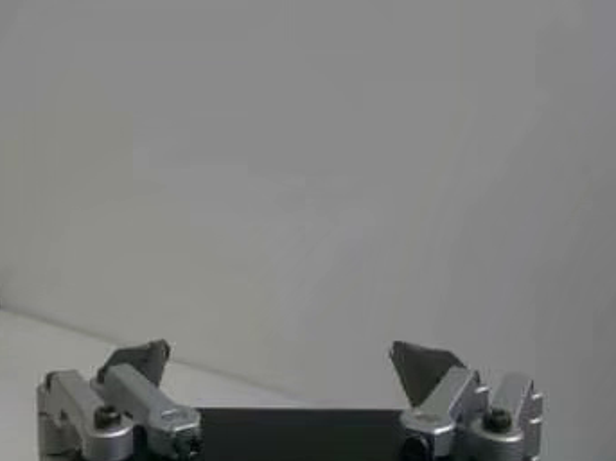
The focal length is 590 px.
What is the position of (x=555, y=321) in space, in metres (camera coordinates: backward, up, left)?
(-0.552, -0.082, -0.221)

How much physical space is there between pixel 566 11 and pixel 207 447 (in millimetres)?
504

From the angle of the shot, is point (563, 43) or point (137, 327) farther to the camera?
point (137, 327)

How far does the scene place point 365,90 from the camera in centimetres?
54.6

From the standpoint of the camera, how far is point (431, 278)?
0.561 metres

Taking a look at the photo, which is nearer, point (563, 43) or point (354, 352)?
point (563, 43)

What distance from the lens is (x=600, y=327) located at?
0.548 metres

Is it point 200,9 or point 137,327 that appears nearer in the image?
point 200,9

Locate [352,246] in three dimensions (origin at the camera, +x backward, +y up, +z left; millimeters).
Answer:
(-566, -15, -41)

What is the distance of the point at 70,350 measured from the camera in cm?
56.6

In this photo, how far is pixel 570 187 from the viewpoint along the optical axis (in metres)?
0.534

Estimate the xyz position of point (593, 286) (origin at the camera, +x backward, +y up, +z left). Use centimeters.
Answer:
(-54.4, -4.9, -25.0)

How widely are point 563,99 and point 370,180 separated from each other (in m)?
0.177

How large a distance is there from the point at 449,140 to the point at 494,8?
12.0 centimetres

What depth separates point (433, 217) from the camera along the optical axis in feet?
1.814

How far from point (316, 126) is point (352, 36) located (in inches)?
3.46

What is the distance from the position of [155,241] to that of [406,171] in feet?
0.850

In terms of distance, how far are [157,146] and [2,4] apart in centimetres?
23.2

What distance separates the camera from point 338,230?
56.6 centimetres

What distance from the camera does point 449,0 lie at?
20.75 inches

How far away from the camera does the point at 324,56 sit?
0.548m
